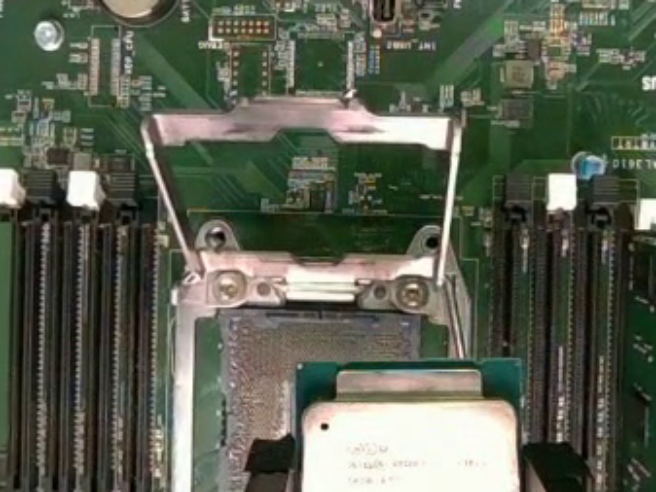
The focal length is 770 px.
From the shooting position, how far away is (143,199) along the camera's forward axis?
202 millimetres

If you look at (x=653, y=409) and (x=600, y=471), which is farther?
(x=600, y=471)

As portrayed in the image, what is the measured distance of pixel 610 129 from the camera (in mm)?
193

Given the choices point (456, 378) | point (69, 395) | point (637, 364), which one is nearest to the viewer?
point (456, 378)

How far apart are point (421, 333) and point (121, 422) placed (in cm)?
8.2

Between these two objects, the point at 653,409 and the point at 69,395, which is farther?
the point at 69,395

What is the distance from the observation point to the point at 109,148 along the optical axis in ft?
0.670

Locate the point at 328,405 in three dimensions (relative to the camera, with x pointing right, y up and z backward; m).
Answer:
(0.000, -0.031, -0.153)

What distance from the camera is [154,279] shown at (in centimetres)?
20.4

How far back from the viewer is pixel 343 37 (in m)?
0.196

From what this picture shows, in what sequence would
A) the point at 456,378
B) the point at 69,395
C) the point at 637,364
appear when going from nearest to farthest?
the point at 456,378, the point at 637,364, the point at 69,395

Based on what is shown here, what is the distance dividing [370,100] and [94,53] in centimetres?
7.4

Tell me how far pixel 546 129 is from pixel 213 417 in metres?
0.114

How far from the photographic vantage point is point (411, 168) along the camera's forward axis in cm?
19.8

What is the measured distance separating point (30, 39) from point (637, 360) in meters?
0.175

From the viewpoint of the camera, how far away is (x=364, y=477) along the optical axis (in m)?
0.149

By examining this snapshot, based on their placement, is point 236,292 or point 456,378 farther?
point 236,292

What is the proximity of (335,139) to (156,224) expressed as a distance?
2.04 inches

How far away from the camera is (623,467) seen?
0.193m

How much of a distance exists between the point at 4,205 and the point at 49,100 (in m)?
0.031

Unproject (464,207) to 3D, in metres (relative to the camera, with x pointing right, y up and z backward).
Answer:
(0.035, 0.010, -0.198)

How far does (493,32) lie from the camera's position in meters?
0.193

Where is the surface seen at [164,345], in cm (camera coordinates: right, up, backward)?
(-4.2, -2.5, -20.6)
